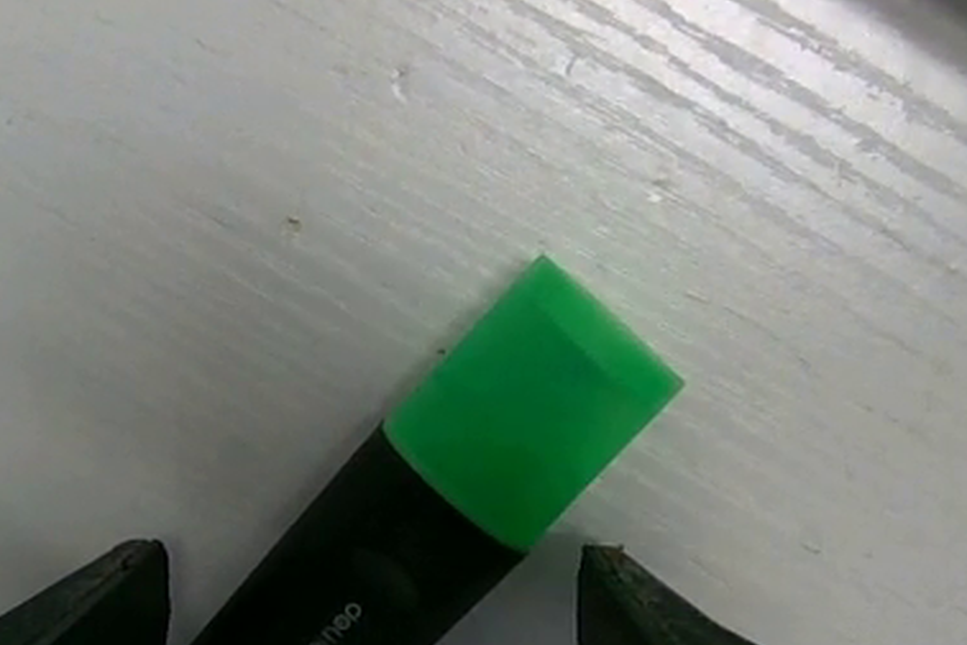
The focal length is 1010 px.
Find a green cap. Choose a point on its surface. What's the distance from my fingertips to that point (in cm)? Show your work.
Where the fingertips would meet: pixel (366, 565), depth ≈ 14.9 cm
Green cap: pixel (533, 398), depth ≈ 13.1 cm
Forward = object depth − fingertip depth = 13.1 − 14.9 = -1.8 cm
Right of the fingertips ≈ 2.2 cm
Down from the fingertips ≈ -2.4 cm
Straight-line distance = √(forward² + right² + down²) = √((-1.8)² + 2.2² + (-2.4)²) = 3.7 cm
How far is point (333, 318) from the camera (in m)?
0.146
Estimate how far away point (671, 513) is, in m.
0.148
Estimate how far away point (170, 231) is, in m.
0.144
